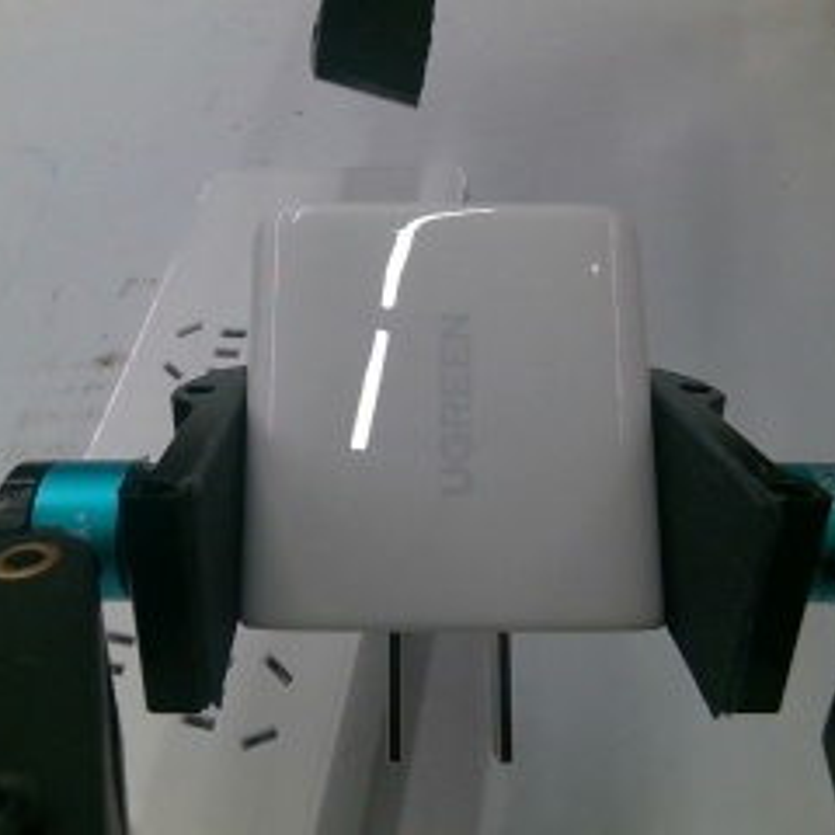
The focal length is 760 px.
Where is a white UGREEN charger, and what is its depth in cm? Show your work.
Location: (450, 454)
Edges: (450, 207), (450, 627)
Size in the image = 627 - 207 = 420 px
Real size ~ 5.3 cm
Distance = focal length * real size / size in the image = 760 * 5.3 / 420 = 9.6 cm
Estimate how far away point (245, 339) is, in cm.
20.5
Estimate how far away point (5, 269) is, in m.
0.295
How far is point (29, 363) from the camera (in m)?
0.265
